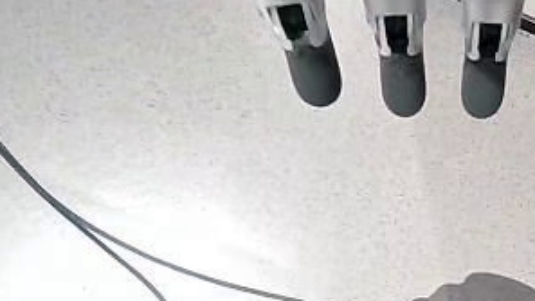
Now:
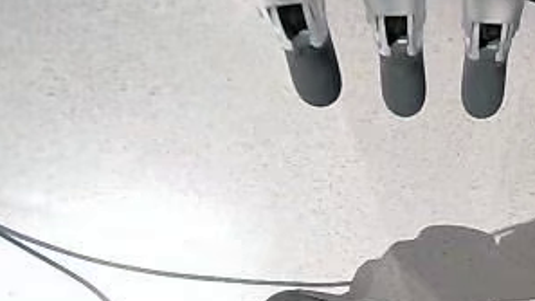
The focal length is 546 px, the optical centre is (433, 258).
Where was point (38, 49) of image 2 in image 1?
[146, 63]
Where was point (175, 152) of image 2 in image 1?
[255, 172]
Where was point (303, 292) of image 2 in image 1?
out of view
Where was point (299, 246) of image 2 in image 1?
[358, 276]
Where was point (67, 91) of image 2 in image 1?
[166, 104]
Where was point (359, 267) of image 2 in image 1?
out of view
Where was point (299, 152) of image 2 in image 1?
[370, 186]
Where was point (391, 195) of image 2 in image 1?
[452, 238]
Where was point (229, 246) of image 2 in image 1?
[292, 267]
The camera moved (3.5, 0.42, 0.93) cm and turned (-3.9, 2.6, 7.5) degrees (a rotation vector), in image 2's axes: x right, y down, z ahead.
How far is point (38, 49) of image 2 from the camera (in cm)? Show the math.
In image 1: (146, 63)
Lens distortion: too large to triangulate
Estimated depth ≈ 58.1 cm
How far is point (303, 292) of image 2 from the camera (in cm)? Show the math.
In image 1: out of view, so can't triangulate
Estimated depth ≈ 61.6 cm
